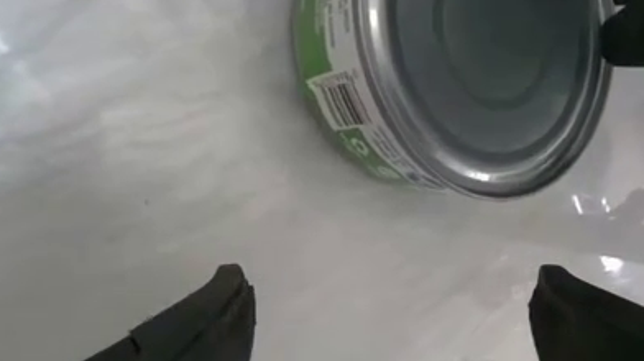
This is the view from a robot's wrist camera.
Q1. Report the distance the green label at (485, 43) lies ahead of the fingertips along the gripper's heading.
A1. 1.6 inches.

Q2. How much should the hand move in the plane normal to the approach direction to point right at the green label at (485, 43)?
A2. Right 1.0 inches, up 1.9 inches.

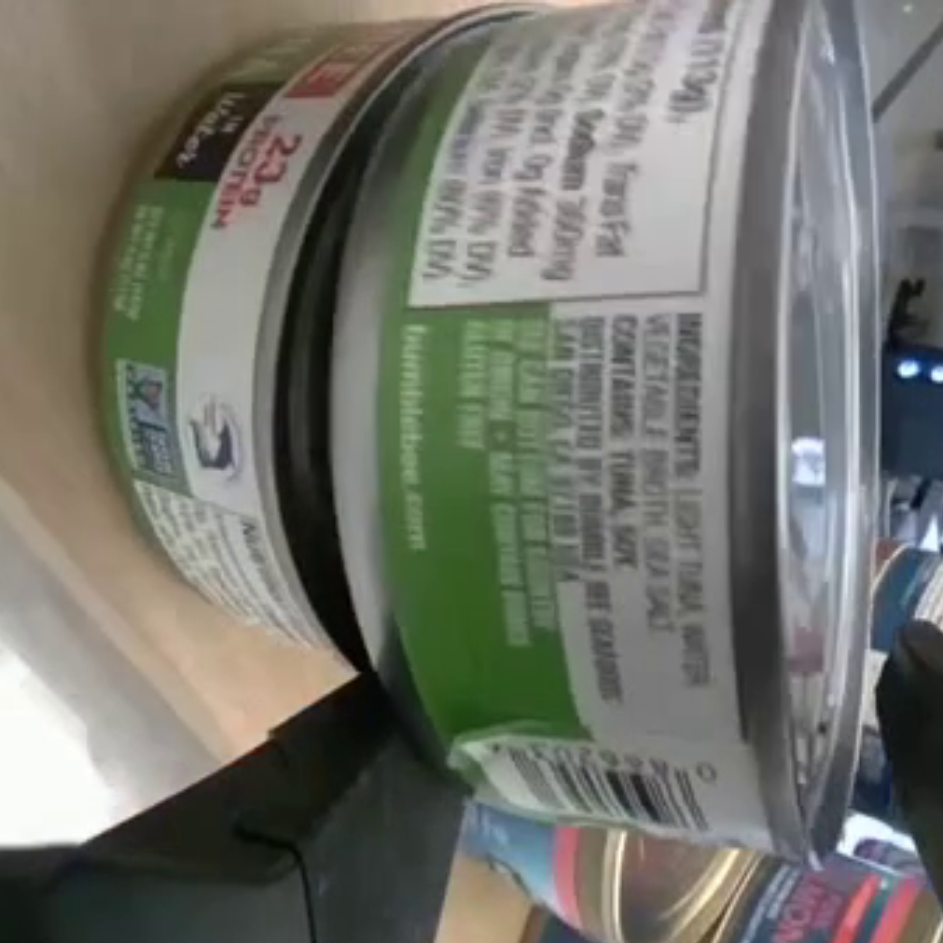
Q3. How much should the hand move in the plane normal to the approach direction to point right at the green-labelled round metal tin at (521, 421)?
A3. Left 0.6 inches, up 1.5 inches.

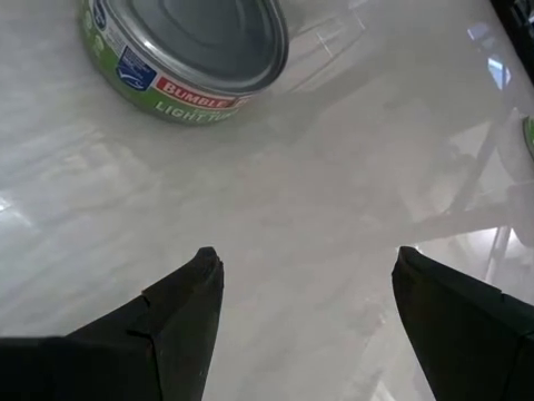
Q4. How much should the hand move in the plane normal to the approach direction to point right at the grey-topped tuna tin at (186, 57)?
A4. Left 1.7 inches, up 2.4 inches.

